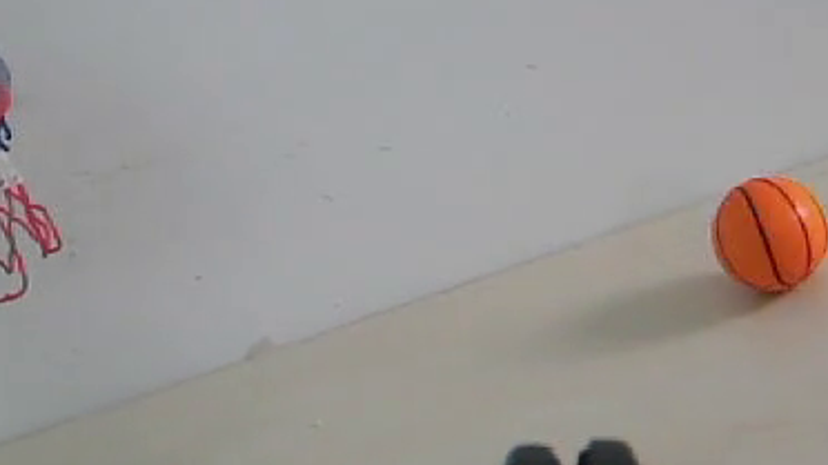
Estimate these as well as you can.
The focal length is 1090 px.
The range from the camera to the ball at (769, 225) is 55.4 centimetres.
The ball at (769, 225) measures 5.9 centimetres across.
